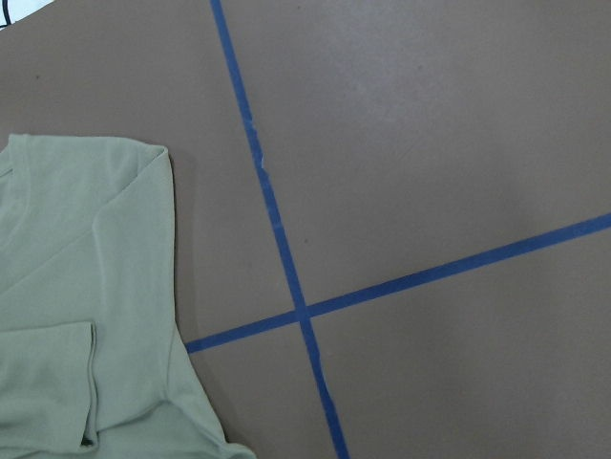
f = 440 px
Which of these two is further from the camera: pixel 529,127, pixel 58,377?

pixel 58,377

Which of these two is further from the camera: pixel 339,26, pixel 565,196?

pixel 339,26

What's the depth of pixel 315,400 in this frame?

35 cm

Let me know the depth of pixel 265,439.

36 cm

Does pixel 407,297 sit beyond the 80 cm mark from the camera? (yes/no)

no

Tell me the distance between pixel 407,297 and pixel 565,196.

14 cm

